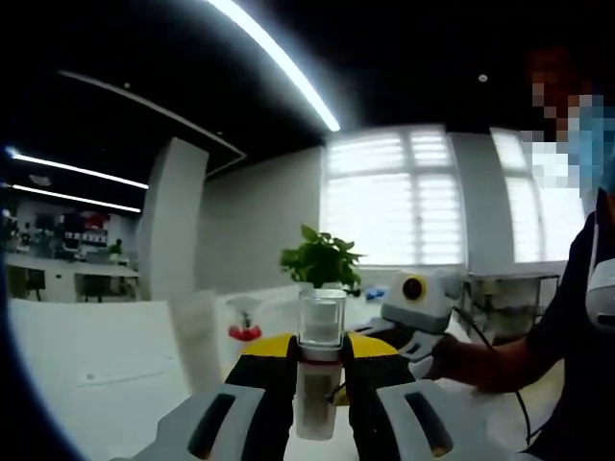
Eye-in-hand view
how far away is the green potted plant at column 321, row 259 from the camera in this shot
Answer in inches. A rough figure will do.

33 in

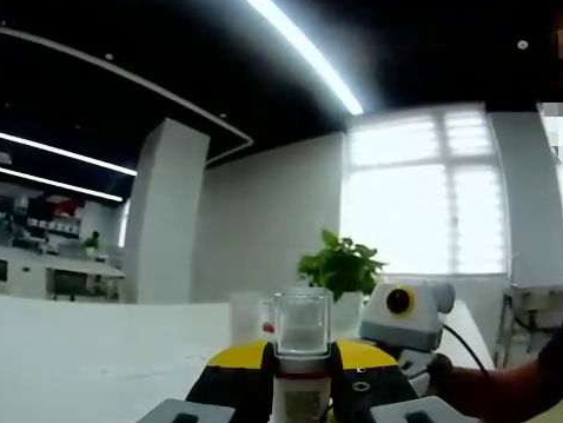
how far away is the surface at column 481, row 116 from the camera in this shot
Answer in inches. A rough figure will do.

75 in

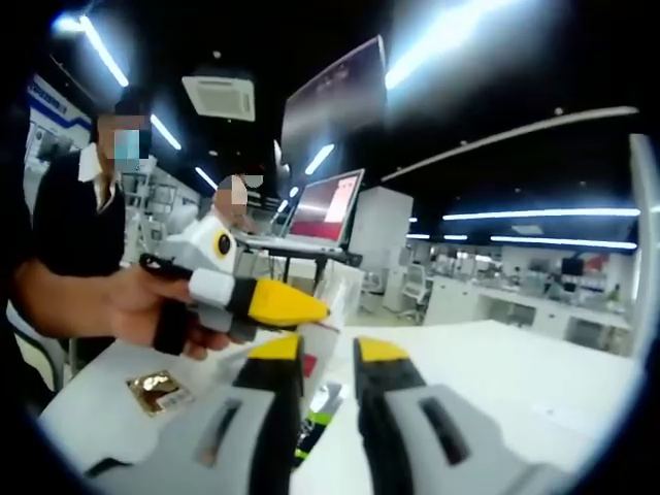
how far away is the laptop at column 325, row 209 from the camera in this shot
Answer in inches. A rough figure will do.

27 in

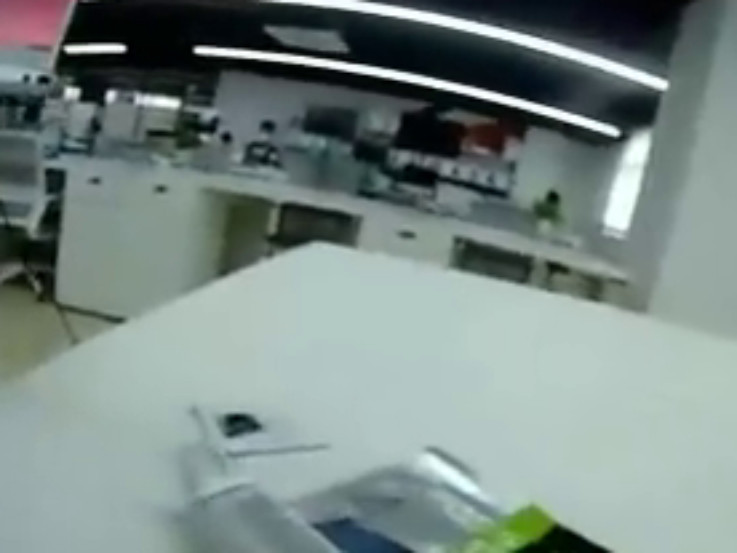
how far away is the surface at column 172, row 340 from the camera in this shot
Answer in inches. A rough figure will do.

16 in

